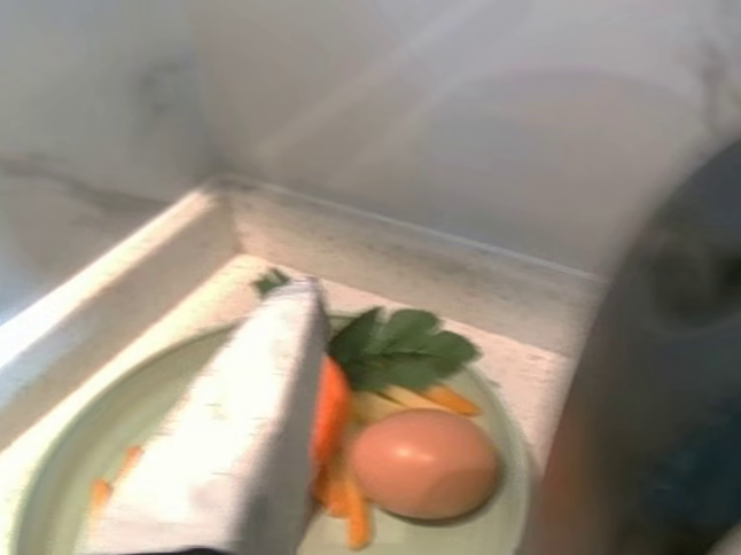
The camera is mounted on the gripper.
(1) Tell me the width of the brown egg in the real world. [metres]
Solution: 0.061 m
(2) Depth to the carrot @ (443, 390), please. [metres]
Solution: 0.346 m
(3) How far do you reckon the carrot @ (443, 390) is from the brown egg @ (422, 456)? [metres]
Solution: 0.056 m
